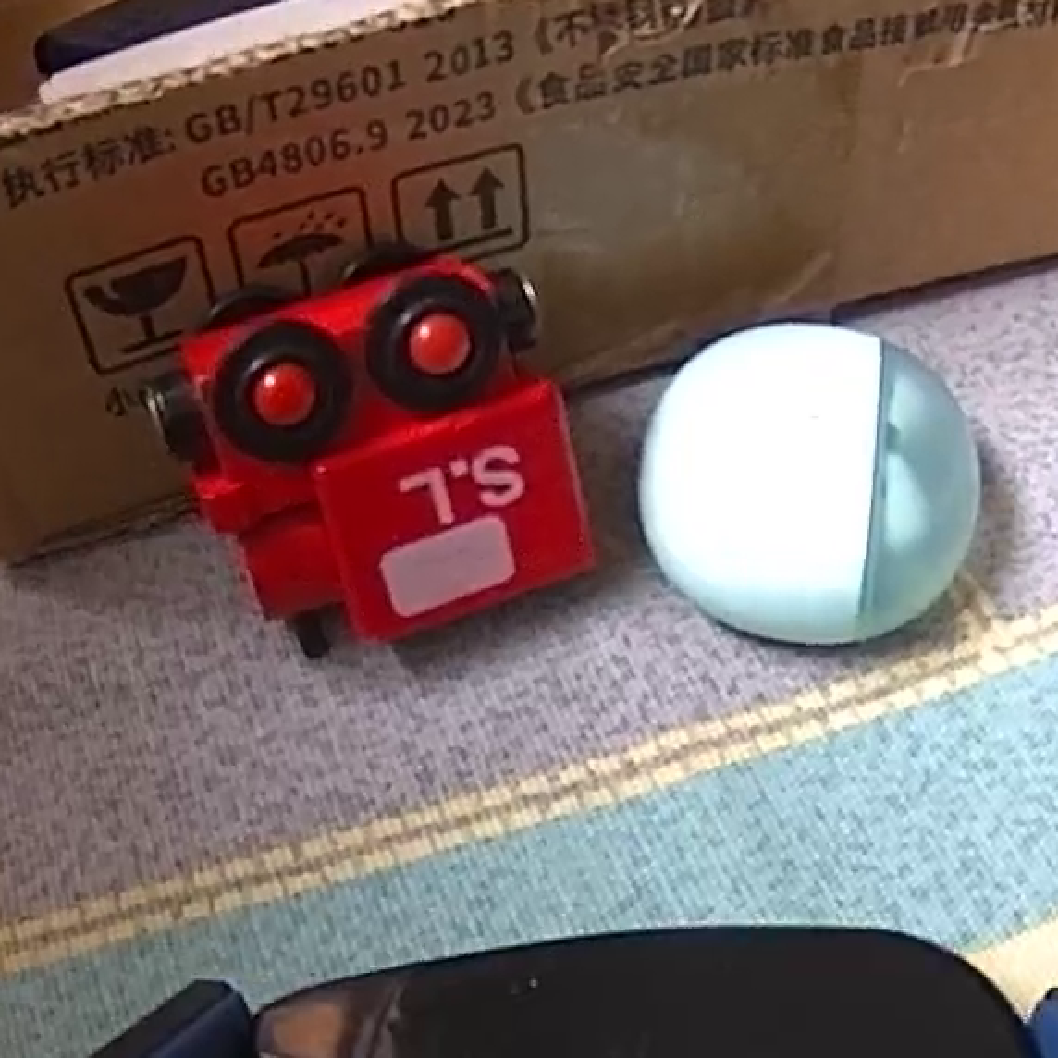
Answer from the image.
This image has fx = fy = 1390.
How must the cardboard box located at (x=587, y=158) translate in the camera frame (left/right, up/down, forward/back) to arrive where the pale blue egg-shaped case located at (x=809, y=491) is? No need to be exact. 32 millimetres right / 51 millimetres down / 2 millimetres back
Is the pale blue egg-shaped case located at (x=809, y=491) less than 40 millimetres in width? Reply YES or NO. NO
